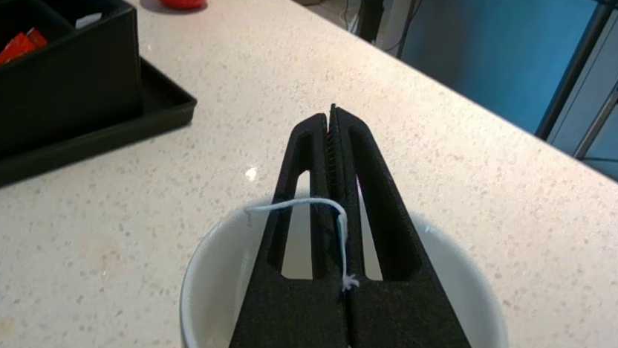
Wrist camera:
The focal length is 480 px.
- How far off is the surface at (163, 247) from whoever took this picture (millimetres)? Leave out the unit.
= 259
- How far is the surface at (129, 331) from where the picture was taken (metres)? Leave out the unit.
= 0.218
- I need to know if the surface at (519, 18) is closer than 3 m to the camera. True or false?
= True.
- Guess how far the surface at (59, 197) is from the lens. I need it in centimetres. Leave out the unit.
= 27.7
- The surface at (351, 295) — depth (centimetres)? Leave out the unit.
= 7.7
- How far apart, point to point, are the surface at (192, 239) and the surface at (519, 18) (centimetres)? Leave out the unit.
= 141.6
